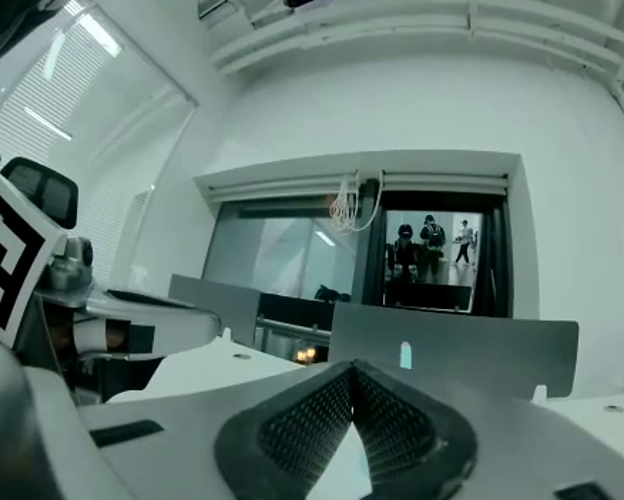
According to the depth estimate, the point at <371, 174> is 115.8 centimetres from the camera.
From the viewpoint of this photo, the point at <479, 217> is 114.6 centimetres away.
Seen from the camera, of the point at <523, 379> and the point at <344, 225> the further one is the point at <344, 225>.
